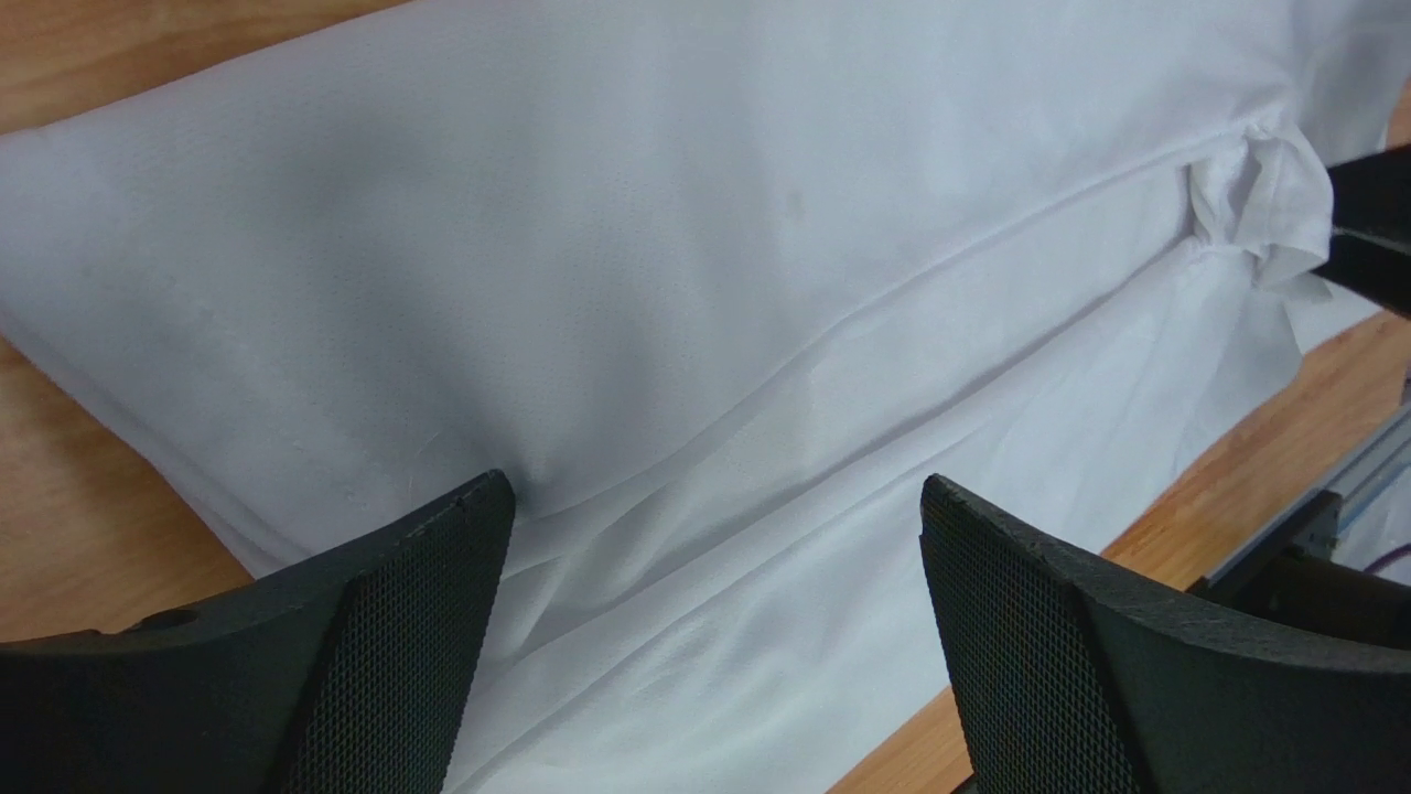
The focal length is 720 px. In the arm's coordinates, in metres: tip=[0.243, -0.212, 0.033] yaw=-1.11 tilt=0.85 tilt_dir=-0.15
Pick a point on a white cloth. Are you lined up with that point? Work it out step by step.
White cloth: at (728, 263)
Where the gripper would land if lowered vertically: (645, 460)
Error right in the picture ≈ 0.022 m
Error up in the picture ≈ 0.047 m
Picture right, in the arm's axes = (cos(yaw), sin(yaw)) = (cos(-1.11), sin(-1.11)) = (0.445, -0.896)
Picture up, in the arm's axes = (-sin(yaw), cos(yaw)) = (0.896, 0.445)
Move = error right × picture right + error up × picture up = 0.022 × (0.445, -0.896) + 0.047 × (0.896, 0.445) = (0.052, 0.001) m
Target = tip + move = (0.243, -0.212) + (0.052, 0.001) = (0.295, -0.211) m
Length of the move = √(0.052² + 0.001²) = 0.052 m
Lined up (within 0.02 m)? 0.052 ≥ 0.02, so no
